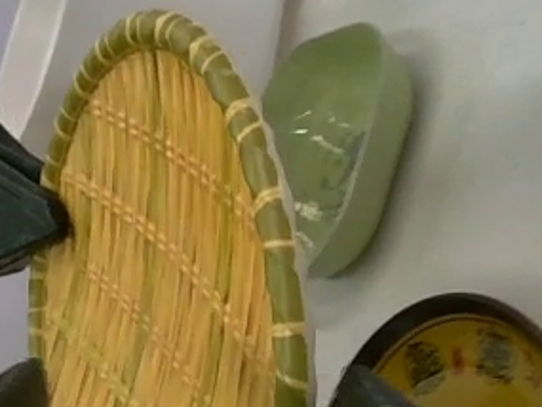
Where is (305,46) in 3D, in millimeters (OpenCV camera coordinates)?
(20, -92, 460)

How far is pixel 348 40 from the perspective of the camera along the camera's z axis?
16.77 inches

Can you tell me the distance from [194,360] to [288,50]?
16.39 inches

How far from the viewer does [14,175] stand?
26.2 centimetres

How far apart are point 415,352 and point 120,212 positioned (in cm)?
16.1

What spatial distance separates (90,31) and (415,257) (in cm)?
23.5

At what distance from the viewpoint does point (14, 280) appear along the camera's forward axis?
0.864 meters

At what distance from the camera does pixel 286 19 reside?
594mm

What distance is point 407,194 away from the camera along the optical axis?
379 millimetres

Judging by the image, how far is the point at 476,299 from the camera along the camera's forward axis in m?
0.289

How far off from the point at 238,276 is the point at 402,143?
0.785 ft

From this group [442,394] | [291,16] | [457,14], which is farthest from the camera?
[291,16]

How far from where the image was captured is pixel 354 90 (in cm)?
44.5

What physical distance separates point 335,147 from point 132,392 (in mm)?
272

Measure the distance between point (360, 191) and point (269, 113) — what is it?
13.8 centimetres

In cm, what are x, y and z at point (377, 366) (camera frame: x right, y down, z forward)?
(4.8, 7.4, 33.6)

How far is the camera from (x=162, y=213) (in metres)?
0.197

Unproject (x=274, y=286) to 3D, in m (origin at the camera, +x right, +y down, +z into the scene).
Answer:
(0.001, 0.015, 0.130)

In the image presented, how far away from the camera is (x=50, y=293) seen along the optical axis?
0.260m

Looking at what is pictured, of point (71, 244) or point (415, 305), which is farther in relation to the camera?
point (415, 305)

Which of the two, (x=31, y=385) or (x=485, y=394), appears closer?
(x=31, y=385)

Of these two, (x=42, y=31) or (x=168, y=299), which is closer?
(x=168, y=299)

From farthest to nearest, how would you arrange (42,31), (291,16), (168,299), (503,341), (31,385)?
1. (42,31)
2. (291,16)
3. (503,341)
4. (168,299)
5. (31,385)
